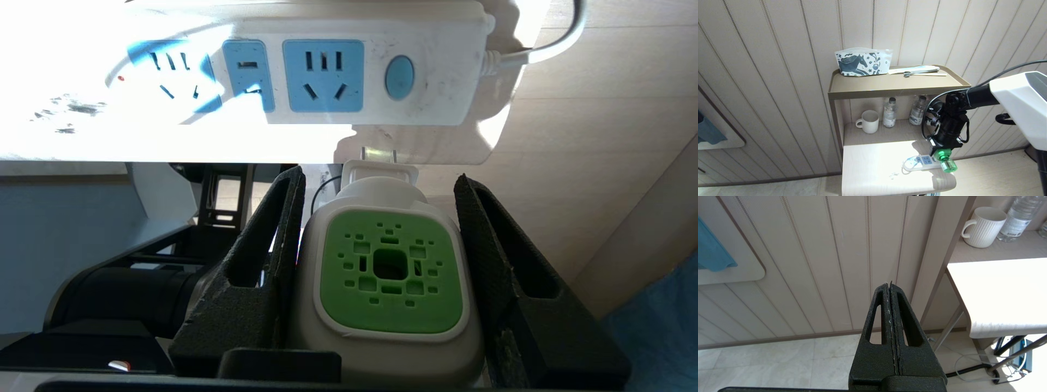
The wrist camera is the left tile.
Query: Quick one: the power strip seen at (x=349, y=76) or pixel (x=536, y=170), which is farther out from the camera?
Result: pixel (x=536, y=170)
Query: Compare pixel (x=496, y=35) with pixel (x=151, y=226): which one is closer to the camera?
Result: pixel (x=496, y=35)
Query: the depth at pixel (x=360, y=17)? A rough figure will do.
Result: 144 mm
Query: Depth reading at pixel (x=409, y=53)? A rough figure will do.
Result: 153 mm
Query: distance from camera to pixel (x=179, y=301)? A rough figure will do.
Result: 445 mm
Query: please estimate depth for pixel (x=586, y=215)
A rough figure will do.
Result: 1381 mm
